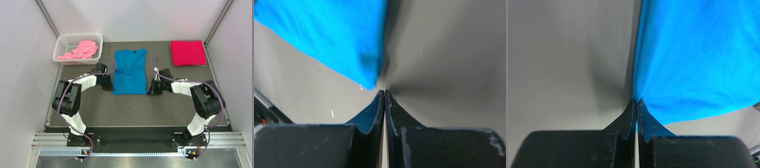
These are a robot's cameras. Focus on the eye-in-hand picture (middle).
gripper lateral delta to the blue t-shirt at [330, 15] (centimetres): left: 4.8
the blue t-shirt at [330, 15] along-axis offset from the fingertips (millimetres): 50
